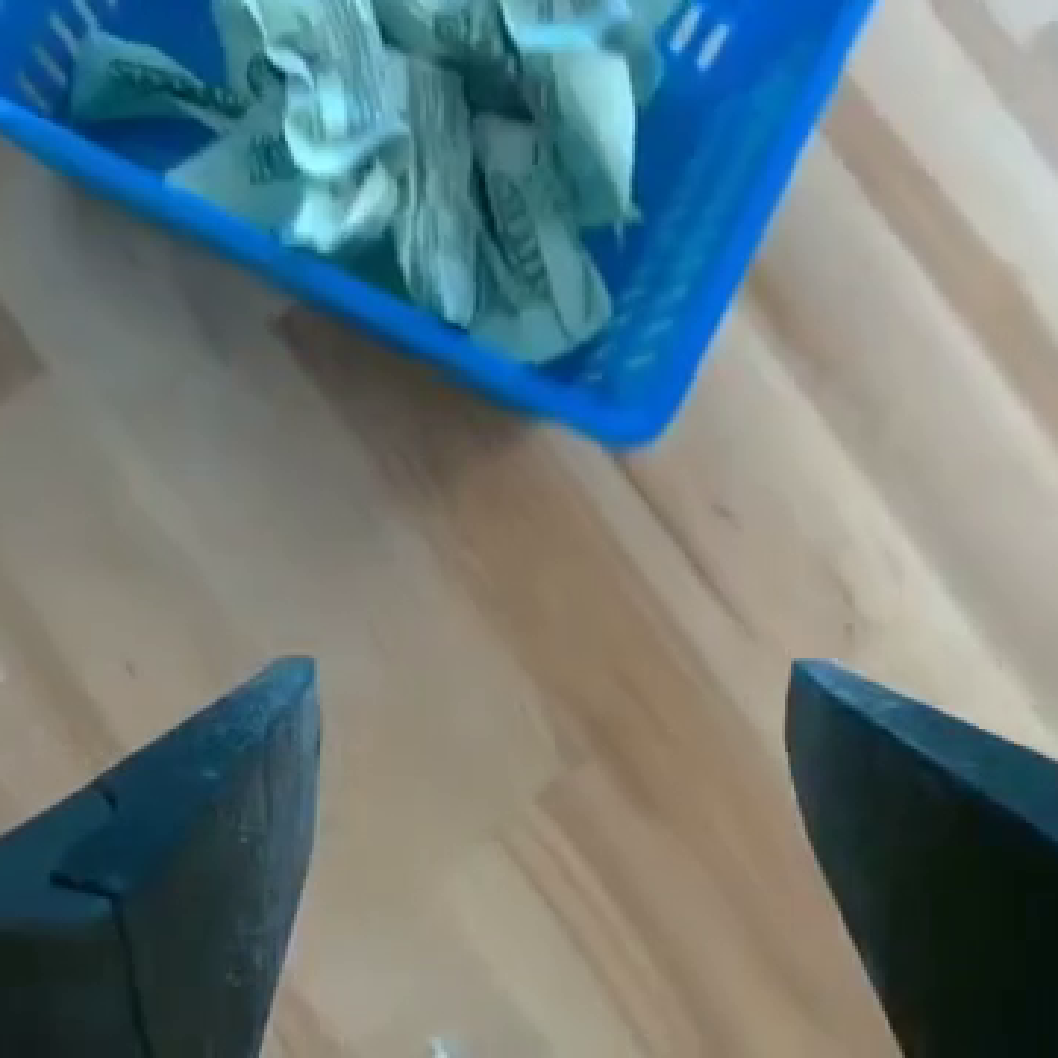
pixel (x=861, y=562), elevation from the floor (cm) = 0.0
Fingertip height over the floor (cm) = 10.0
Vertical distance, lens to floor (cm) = 20.9
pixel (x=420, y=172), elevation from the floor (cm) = 3.7
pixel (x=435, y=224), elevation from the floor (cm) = 3.6
